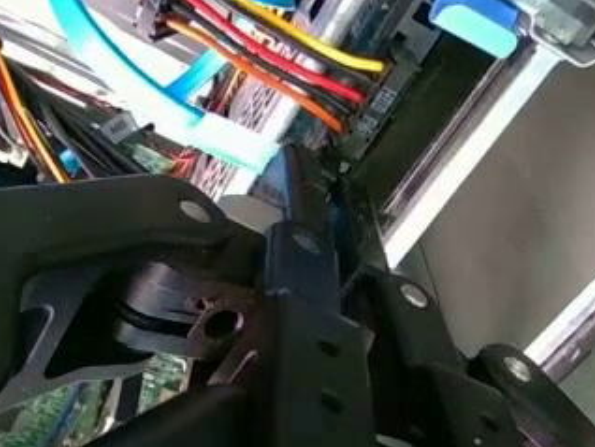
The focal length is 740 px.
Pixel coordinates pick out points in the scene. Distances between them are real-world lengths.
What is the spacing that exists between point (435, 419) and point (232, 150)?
0.291 ft

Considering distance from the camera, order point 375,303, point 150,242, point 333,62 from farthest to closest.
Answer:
point 333,62
point 375,303
point 150,242

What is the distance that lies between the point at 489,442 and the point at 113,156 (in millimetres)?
195

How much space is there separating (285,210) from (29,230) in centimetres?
5.2

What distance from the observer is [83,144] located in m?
0.253

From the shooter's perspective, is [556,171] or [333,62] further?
[556,171]

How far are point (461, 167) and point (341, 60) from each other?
0.039 m

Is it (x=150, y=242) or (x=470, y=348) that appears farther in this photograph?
(x=470, y=348)

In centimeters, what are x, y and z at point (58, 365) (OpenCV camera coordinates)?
(-3.3, 1.9, 9.9)

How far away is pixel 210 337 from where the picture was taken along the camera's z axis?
0.110 metres

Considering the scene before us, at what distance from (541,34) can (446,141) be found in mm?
29

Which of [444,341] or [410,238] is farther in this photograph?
[410,238]

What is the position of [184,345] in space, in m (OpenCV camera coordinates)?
(-0.017, 0.018, 0.108)

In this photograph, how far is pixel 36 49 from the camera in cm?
29.9

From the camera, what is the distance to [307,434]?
2.97 inches

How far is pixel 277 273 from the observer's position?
10.8cm

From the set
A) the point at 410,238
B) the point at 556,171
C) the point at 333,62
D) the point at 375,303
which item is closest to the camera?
the point at 375,303

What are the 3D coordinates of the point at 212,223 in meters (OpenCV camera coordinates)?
(-0.013, 0.000, 0.111)

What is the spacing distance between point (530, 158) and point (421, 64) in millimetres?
113

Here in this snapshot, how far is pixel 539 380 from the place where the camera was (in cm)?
11.9

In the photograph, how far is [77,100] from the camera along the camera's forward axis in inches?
12.00

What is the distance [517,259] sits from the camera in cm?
23.8

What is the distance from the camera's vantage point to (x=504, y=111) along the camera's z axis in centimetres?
16.0
